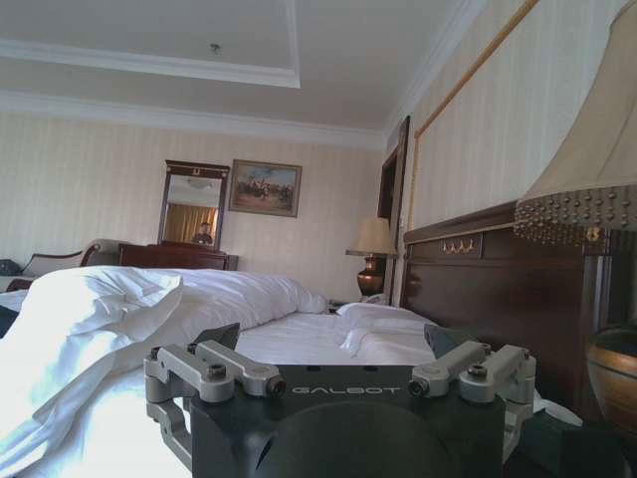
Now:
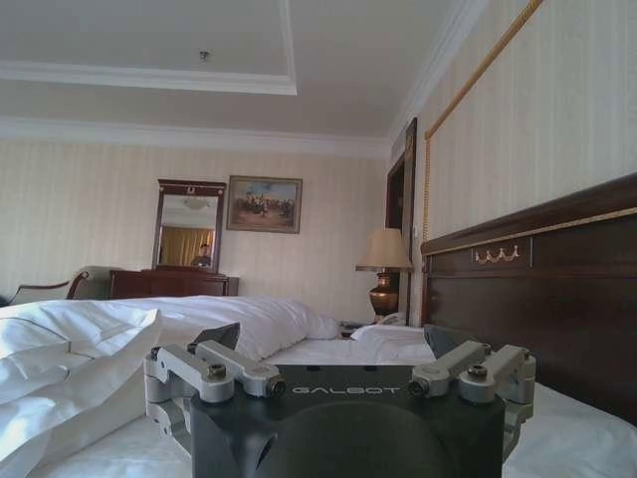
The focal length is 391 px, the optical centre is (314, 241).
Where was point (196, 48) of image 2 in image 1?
[206, 41]
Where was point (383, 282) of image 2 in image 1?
[370, 266]
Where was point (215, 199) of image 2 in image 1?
[218, 181]
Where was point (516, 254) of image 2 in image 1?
[470, 247]
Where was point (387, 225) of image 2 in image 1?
[379, 213]
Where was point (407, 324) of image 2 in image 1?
[389, 304]
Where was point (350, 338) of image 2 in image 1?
[336, 313]
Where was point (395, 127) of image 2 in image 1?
[391, 122]
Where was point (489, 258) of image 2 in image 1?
[453, 249]
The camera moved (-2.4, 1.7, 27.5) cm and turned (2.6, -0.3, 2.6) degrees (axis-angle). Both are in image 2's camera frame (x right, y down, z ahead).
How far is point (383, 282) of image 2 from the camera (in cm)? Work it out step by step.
In image 1: (370, 266)
Lens distortion: small
Corrected for the turn = (370, 266) rotated by (-2.6, 0.3, -2.6) degrees = (374, 281)
Disparity in x = 374 - 383 = -9 px, too small to triangulate
Estimated depth ≈ 277.9 cm
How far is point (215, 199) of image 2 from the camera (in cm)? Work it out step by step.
In image 1: (218, 181)
Lens distortion: small
Corrected for the turn = (218, 181) rotated by (-2.6, 0.3, -2.6) degrees = (218, 203)
Disparity in y = 203 - 199 = 4 px, too small to triangulate
Estimated depth ≈ 405.5 cm
